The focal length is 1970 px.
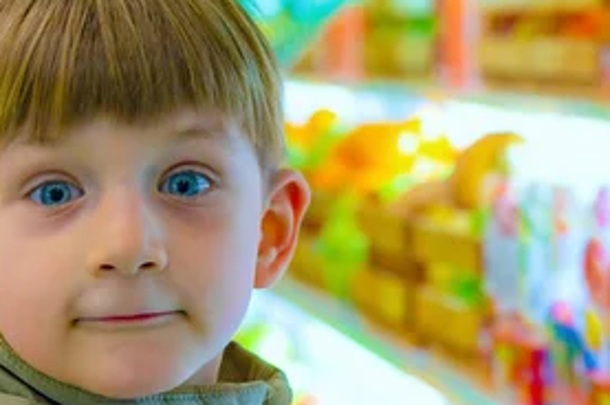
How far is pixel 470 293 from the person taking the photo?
3.44m

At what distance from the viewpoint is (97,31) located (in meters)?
1.40

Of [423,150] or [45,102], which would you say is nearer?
[45,102]

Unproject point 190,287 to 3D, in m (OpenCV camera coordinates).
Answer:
(-0.08, 0.06, 1.43)

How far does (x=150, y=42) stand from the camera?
4.62 feet

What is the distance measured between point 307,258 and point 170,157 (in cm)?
297

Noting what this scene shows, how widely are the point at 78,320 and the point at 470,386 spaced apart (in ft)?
6.10

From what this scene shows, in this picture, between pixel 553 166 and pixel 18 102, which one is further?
pixel 553 166

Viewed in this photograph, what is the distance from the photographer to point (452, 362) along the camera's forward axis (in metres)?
3.41

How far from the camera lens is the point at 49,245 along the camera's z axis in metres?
1.41

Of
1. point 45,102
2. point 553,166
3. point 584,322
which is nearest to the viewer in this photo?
point 45,102

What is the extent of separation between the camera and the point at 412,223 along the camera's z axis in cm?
366

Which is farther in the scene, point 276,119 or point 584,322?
point 584,322

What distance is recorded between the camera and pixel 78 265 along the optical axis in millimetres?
1401

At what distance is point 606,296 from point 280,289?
1696 mm

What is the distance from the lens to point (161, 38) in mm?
1412

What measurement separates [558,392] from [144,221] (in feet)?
5.25

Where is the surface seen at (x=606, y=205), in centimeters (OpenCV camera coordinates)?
(44, 0, 284)

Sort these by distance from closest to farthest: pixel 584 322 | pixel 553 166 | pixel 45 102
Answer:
pixel 45 102 < pixel 584 322 < pixel 553 166

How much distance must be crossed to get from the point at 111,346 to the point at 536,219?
5.71 feet

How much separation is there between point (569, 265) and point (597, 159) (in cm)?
43

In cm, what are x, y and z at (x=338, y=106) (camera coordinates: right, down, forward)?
(8, -24, 500)

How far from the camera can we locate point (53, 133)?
139 centimetres
